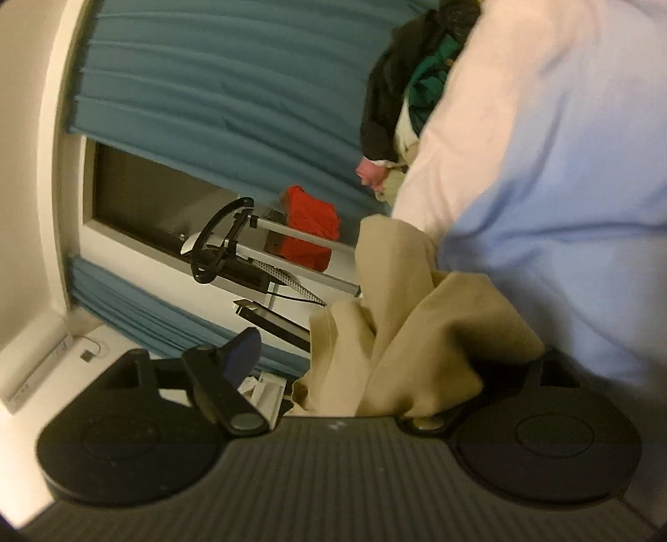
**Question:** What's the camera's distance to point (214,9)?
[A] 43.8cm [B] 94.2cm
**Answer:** [B] 94.2cm

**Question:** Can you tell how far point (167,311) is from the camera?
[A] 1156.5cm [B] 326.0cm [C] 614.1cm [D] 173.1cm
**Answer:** [D] 173.1cm

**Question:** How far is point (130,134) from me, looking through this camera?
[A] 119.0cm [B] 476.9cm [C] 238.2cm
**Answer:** [A] 119.0cm

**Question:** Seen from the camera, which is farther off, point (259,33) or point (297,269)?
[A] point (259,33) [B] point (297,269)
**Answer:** [A] point (259,33)

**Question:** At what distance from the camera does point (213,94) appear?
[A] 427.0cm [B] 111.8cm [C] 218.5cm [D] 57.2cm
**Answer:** [B] 111.8cm

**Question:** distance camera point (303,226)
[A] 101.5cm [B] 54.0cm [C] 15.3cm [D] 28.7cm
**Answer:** [A] 101.5cm

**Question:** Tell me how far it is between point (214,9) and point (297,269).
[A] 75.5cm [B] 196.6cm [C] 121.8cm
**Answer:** [C] 121.8cm

